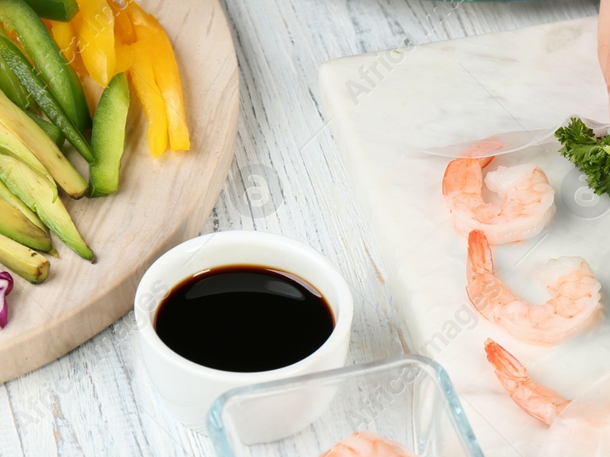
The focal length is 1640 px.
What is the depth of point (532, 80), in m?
0.688
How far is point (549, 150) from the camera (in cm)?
65.8
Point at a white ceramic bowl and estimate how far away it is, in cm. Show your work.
Location: (210, 382)
Opposite edges: (144, 366), (343, 276)
Size in pixels = sqrt((343 - 144)**2 + (366 - 276)**2) = 218 px
Real size ~ 7.5 cm
Distance from the camera = focal length * real size / size in pixels = 1640 * 7.5 / 218 = 56.4 cm
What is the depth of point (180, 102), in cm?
63.6
